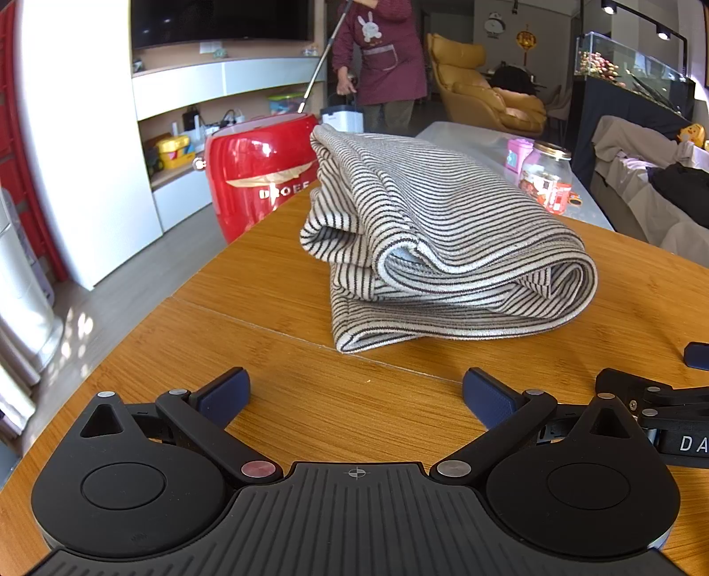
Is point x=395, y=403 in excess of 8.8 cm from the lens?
Yes.
